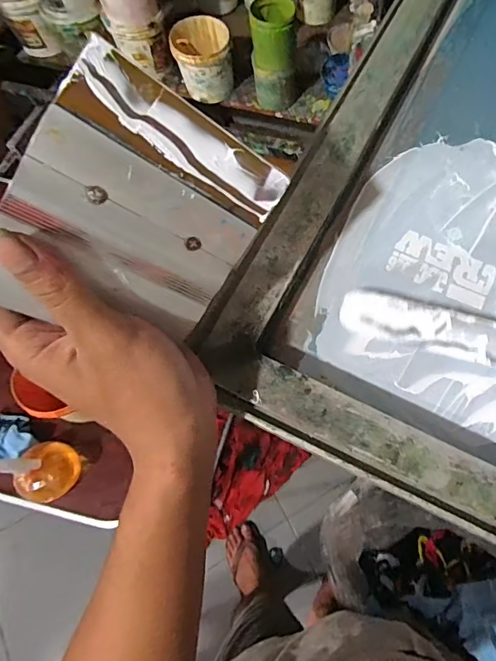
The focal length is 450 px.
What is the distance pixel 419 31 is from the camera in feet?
1.18

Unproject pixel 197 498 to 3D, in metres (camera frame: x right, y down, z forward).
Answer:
(-0.026, 0.095, 0.270)

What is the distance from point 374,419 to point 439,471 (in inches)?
1.90

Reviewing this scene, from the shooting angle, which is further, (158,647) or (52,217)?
(158,647)

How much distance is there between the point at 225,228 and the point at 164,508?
15.0 centimetres

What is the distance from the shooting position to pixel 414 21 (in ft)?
1.19

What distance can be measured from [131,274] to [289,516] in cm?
133.8

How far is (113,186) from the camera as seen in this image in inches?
8.32

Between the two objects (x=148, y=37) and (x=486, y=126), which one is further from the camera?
(x=148, y=37)

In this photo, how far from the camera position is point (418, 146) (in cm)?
35.7

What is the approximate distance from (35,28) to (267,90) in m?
0.54

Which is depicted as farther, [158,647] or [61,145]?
[158,647]

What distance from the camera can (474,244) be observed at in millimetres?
323

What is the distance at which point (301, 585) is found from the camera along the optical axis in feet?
4.46

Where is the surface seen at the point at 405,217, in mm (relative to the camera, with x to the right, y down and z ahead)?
(127, -91, 338)

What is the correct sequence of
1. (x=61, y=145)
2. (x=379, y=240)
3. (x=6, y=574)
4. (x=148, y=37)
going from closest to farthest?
(x=61, y=145) < (x=379, y=240) < (x=148, y=37) < (x=6, y=574)

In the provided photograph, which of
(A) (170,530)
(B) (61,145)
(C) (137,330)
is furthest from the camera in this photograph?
(A) (170,530)

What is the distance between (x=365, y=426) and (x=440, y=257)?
0.488ft

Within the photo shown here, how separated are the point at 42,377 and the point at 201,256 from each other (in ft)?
0.32

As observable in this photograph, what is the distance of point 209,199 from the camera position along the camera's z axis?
22.6 cm

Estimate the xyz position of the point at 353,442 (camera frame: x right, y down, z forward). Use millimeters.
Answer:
(66, 68, 268)

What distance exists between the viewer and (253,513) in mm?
1405

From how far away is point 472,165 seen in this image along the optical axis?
0.34 m
